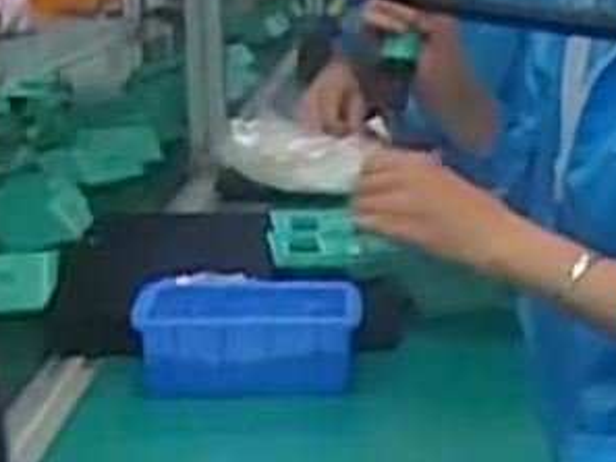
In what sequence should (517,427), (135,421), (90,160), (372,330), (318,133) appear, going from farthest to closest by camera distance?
(318,133), (90,160), (372,330), (517,427), (135,421)

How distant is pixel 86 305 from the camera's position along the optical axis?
1.09 meters

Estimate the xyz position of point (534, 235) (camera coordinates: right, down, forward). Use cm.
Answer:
(16.8, 0.3, 111.4)

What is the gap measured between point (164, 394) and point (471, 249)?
0.887 feet

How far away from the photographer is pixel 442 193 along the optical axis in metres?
1.11

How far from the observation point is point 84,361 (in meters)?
1.04

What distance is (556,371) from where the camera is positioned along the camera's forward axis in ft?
3.71

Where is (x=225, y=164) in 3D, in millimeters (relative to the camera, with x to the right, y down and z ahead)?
(-89, -71, 1626)

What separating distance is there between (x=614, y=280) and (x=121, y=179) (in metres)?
0.69

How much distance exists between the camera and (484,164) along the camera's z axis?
1276mm

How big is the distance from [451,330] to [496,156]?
0.21 m

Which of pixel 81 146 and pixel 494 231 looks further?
pixel 81 146

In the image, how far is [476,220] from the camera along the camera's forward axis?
3.656 feet

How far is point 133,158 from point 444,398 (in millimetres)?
761

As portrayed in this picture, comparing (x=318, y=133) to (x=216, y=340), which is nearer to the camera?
(x=216, y=340)

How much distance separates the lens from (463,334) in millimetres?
1142

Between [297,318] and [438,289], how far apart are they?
192 millimetres

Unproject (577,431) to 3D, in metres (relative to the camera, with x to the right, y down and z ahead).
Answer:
(0.194, 0.145, 1.077)

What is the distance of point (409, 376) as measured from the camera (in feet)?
3.40

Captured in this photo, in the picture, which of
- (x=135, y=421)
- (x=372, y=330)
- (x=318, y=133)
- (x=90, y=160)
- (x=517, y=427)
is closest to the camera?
(x=135, y=421)

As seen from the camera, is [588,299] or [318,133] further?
[318,133]

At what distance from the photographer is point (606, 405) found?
1.09 metres

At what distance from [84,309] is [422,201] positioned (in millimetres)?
254
